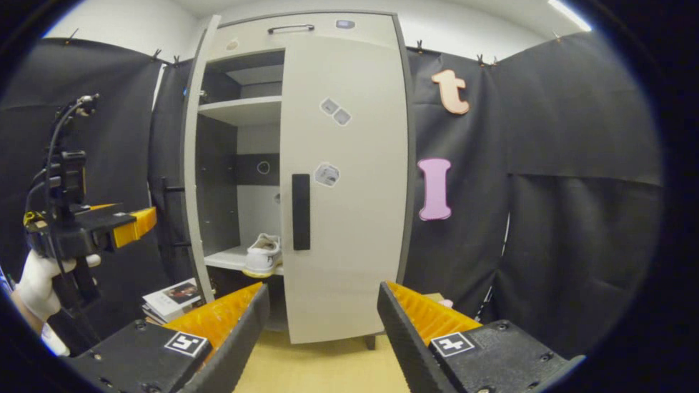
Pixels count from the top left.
Question: How far off is the spot at (180,232) from whoever took this picture in centimeters? Just the number.
Answer: 91.2

Question: How far off is the stickers at pixel (335,111) from whoever took this picture in centimeters? Just the number.
Answer: 38.1

Question: How far off is the spot at (249,104) from whoever took this picture in centimeters? Just the number.
Answer: 46.1

Question: How far off is the spot at (492,98) from whoever took this picture in centimeters? Just the number.
Answer: 96.1

Question: How far off is the spot at (307,334) from whoever took this picture in centimeters? Just the number.
Answer: 42.6

Question: How far off is the spot at (293,363) from whoever took this picture in centimeters? Just the number.
Answer: 42.7

